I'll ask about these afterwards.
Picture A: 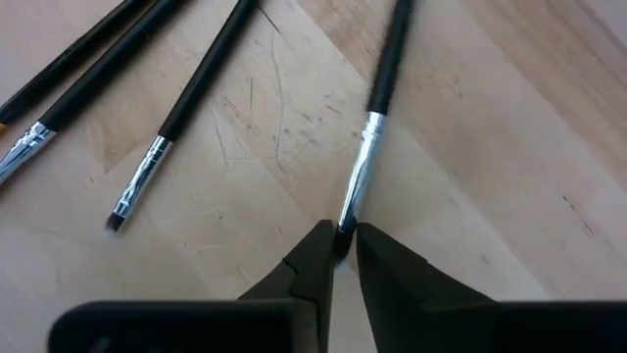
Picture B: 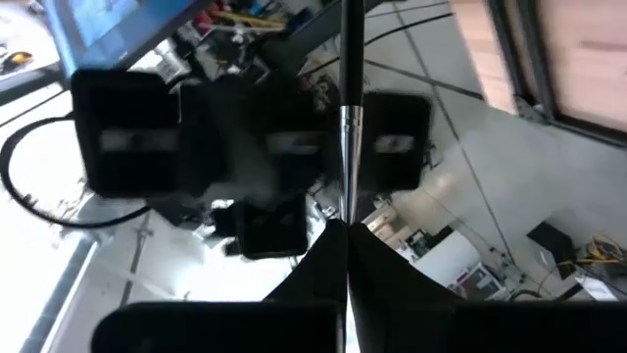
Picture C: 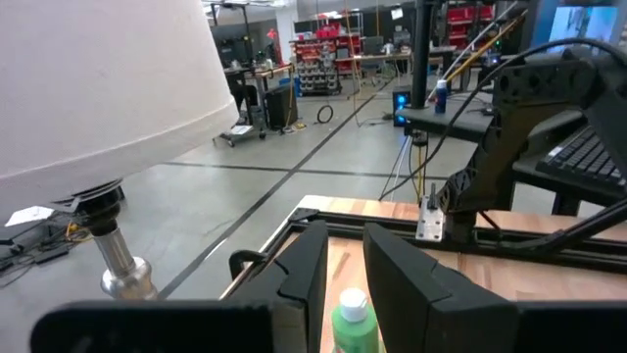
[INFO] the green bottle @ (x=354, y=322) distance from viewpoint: 32.7 centimeters.
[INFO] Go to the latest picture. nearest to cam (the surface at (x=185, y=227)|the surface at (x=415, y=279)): The surface at (x=415, y=279).
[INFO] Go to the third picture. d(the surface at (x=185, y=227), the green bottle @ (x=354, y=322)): 248.9 centimeters.
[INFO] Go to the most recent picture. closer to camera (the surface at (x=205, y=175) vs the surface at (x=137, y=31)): The surface at (x=137, y=31).
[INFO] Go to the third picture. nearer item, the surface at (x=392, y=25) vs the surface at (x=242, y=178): The surface at (x=242, y=178).
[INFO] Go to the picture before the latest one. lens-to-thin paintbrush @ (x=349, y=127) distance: 10.4 centimeters.
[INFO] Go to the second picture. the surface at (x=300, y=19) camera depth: 85.0 centimeters.
